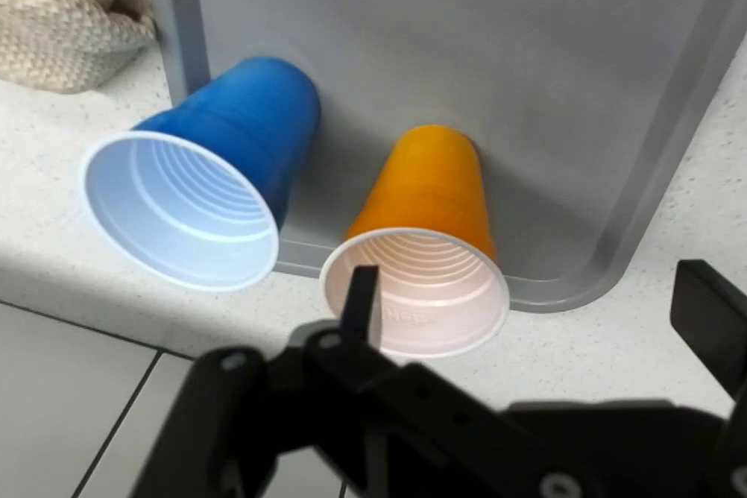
Q: How much jaw opening does the blue cup at (189, 176) require?
(A) 0.053 m
(B) 0.553 m
(C) 0.116 m
(D) 0.254 m
A: (C)
Q: please estimate depth for the beige towel
(A) 0.251 m
(B) 0.158 m
(C) 0.399 m
A: (A)
